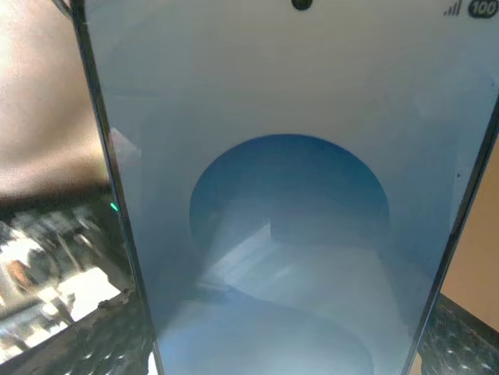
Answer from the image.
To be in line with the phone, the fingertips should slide 0.3 centimeters right.
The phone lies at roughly 6.4 centimeters from the camera.
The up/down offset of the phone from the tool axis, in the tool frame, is 5.7 centimeters up.
